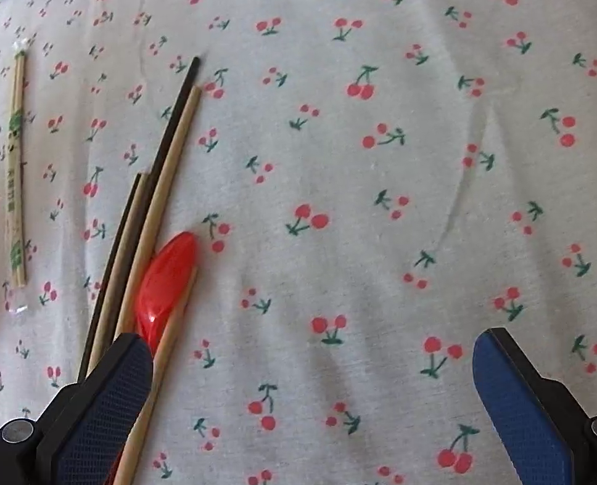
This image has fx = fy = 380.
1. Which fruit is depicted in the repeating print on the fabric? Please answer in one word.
Cherries
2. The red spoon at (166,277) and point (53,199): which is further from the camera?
point (53,199)
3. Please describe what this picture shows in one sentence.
A gripper with two dark-edged blue fingers is positioned over a pale, cherry-printed cloth on which a red spoon, several light and dark chopsticks, and a wrapped pair of chopsticks lie towards the left.
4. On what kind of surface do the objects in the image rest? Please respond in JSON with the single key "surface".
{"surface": "fabric cloth"}
